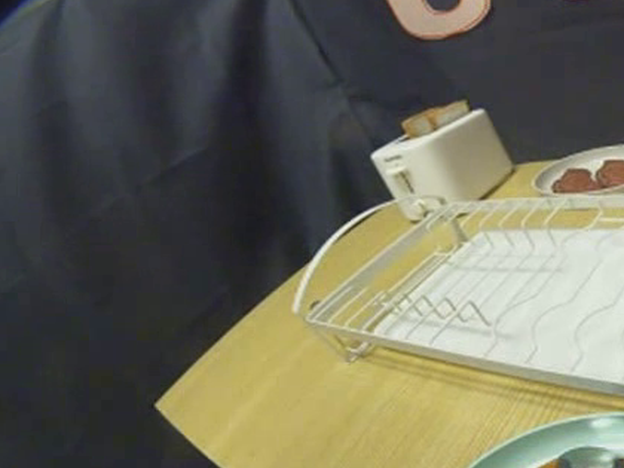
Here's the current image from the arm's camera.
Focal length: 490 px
[request] Judging from the image, how far is the rack located at (565, 288) from the point at (288, 130)? A rough figure will do. Use a full sentence.
[reply] The straight-line distance between the rack located at (565, 288) and the point at (288, 130) is 872 mm.
[request] From the point at (560, 184), how far is the point at (388, 254)? A rough figure will do. Use a full sentence.
[reply] The estimated distance from the point at (388, 254) to the point at (560, 184) is 270 mm.
[request] How far does the camera sit from the rack located at (565, 288)? A rough figure will do. Use a full sentence.
[reply] The distance between the lens and the rack located at (565, 288) is 400 mm.
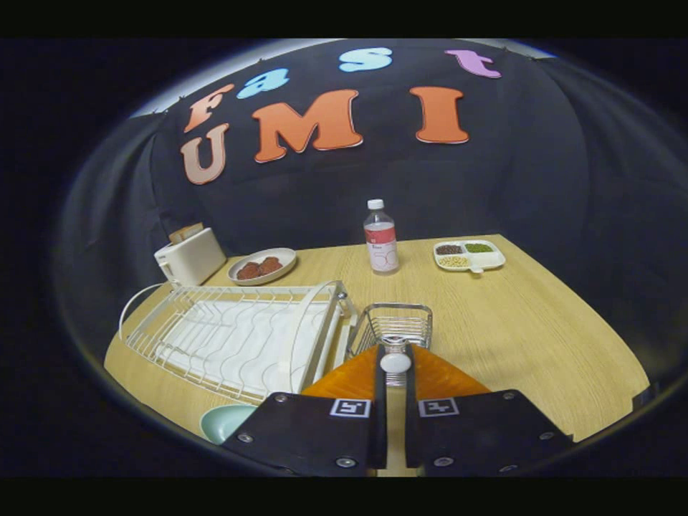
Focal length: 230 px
[request] Judging from the image, how far is the wooden table located at (532, 336) from the dish rack located at (239, 336)? A rough figure will do. Use a full sentence.
[reply] The straight-line distance between the wooden table located at (532, 336) and the dish rack located at (239, 336) is 472 mm.
[request] From the point at (218, 168), how far is the point at (453, 436)? A rough figure will do. Use a full sentence.
[reply] The estimated distance from the point at (453, 436) to the point at (218, 168) is 902 mm.
[request] How far does the camera sit from the wooden table located at (532, 336)? A rough figure will do. Use a full sentence.
[reply] The distance between the lens and the wooden table located at (532, 336) is 240 mm.
